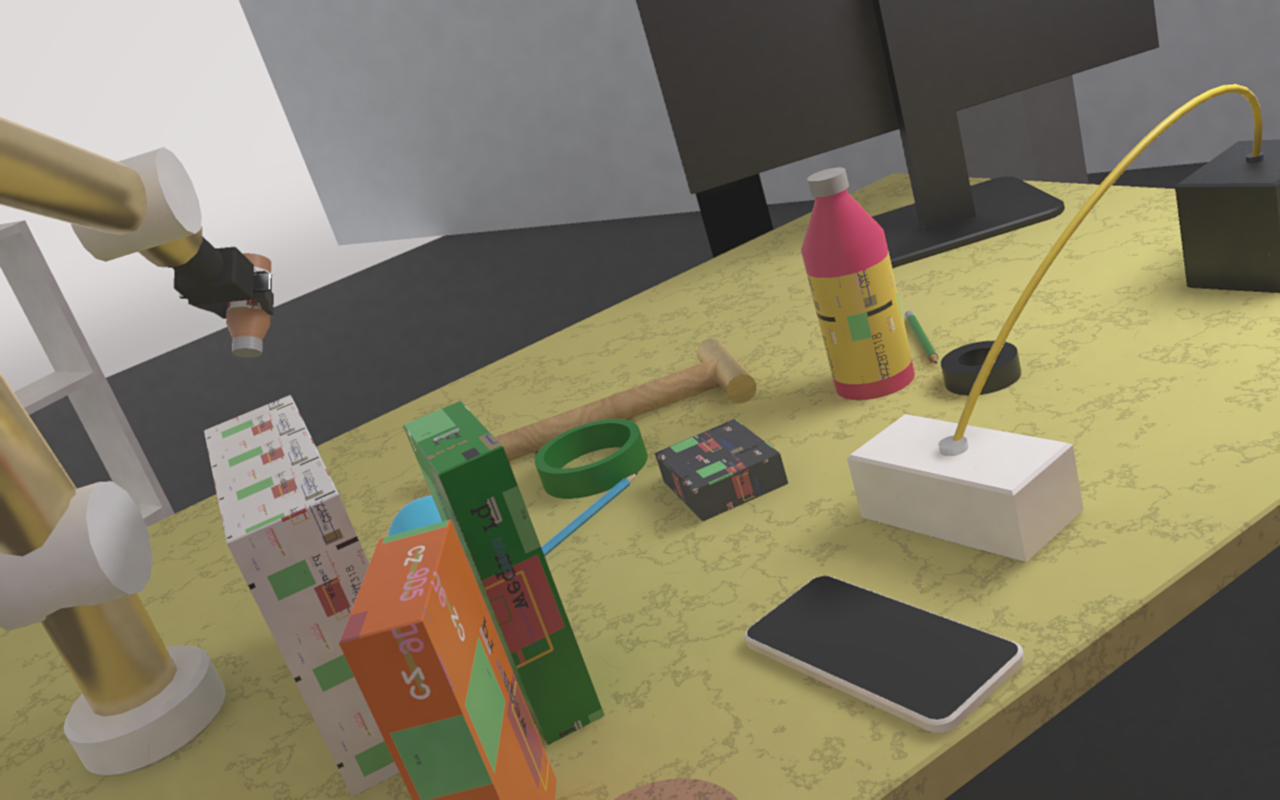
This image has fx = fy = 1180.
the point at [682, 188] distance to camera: 4.430 m
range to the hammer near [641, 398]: 1.054 m
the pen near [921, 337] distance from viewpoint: 1.022 m
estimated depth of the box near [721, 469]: 0.863 m
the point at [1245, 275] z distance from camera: 0.931 m
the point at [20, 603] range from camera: 0.737 m
